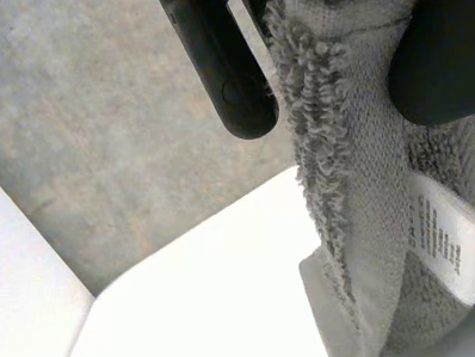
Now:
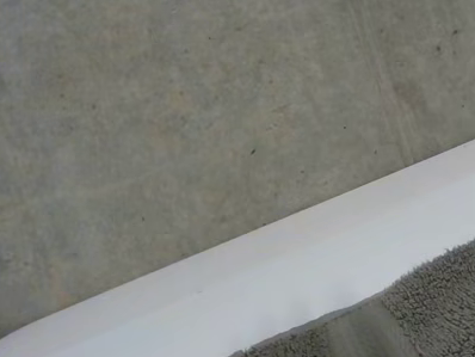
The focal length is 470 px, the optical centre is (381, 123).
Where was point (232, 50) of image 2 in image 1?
[240, 12]
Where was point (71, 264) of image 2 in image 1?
[145, 220]
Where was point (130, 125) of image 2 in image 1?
[167, 95]
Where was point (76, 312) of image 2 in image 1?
[163, 256]
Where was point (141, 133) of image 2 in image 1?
[178, 100]
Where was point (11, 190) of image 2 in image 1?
[81, 167]
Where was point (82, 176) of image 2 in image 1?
[137, 145]
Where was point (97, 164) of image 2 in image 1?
[146, 133]
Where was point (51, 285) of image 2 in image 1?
[134, 239]
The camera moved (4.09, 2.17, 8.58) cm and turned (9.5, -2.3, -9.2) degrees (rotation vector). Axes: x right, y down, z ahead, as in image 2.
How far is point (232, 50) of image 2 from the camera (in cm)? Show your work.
Match in image 1: (240, 12)
Lens distortion: small
Without the rotation = (240, 12) rotated by (-9.5, 2.3, 9.2) degrees = (277, 74)
Shift in x = 277 − 232 = 45 px
Pixels from centre = 277 − 381 = -104 px
Depth = (focal length × move right − pixels from centre × move ahead) ÷ shift = (470 × 4.09 − (-104) × 8.58) ÷ 45 = (1922.3 − (-892.32)) ÷ 45 = 2814.62 ÷ 45 = 62.5 cm
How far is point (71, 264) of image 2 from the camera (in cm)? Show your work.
Match in image 1: (145, 220)
Lens distortion: too large to triangulate
Depth ≈ 56.4 cm
